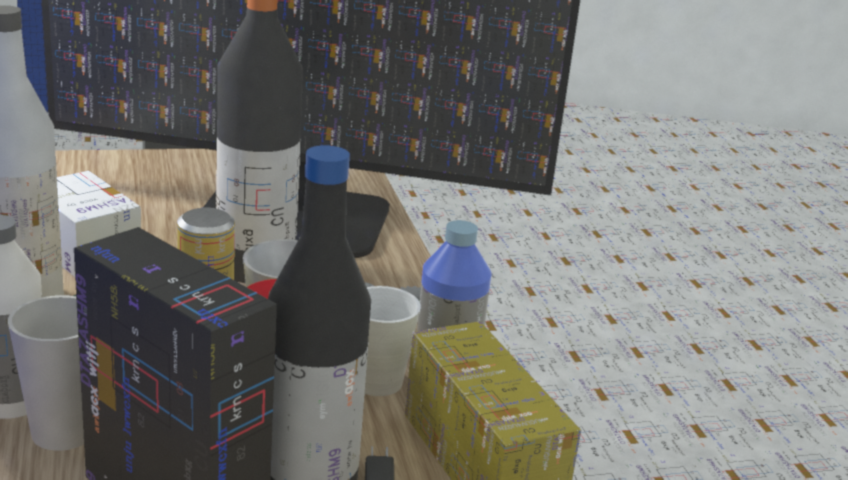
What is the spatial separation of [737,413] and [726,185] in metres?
1.452

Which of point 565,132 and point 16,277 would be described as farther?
point 565,132

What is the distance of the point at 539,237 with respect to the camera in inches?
131.88

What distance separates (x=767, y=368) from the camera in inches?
109.27

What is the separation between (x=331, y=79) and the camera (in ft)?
4.238

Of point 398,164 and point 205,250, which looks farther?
point 398,164

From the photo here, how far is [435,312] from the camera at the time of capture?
1053 millimetres

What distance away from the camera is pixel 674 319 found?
2962 mm

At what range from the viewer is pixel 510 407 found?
2.918ft

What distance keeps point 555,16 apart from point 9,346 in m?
0.662

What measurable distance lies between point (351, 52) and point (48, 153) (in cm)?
36.8

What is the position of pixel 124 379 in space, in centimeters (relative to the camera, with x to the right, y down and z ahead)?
(-21.9, 10.2, 81.8)

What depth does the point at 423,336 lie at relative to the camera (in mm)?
977

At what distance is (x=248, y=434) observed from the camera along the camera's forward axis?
2.601 ft

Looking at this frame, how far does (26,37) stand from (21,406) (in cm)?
310.6

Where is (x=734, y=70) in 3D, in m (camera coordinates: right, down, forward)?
(1.226, -0.669, 4.411)

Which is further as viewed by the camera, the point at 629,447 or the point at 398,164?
the point at 629,447

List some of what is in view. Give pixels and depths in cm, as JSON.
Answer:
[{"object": "cup", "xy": [49, 369], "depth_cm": 88.8}]
